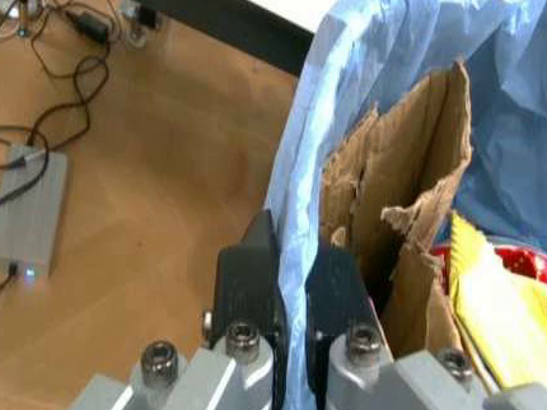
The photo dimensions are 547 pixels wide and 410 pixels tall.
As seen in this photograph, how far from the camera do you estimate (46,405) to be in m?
0.805

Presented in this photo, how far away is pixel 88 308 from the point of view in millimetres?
928

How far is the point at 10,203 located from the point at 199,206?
0.480 meters

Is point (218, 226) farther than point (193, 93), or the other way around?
point (193, 93)

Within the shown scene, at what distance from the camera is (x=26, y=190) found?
0.958 metres

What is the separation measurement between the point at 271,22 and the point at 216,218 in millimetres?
900

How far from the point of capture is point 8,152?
3.367 ft

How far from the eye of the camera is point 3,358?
81.2 cm

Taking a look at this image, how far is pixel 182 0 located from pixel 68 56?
1120 millimetres

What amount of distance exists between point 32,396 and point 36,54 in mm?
788

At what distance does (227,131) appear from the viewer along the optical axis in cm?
137.8

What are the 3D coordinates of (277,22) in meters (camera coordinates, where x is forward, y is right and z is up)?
(0.321, 0.002, 0.104)

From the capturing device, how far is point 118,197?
3.596 ft

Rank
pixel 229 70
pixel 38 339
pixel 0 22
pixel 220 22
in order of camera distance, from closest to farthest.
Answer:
pixel 220 22 → pixel 38 339 → pixel 0 22 → pixel 229 70

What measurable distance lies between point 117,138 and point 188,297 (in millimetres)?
428

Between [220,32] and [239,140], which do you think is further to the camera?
[239,140]

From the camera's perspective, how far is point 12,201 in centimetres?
93.4

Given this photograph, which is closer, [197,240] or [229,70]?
[197,240]

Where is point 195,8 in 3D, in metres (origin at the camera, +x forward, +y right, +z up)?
(0.323, -0.061, 0.114)

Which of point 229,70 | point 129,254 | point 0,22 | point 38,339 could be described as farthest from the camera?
point 229,70

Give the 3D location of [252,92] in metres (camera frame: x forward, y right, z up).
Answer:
(1.525, -0.081, 0.306)

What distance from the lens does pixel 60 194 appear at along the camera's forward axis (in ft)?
3.252

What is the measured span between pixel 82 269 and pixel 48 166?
0.224m
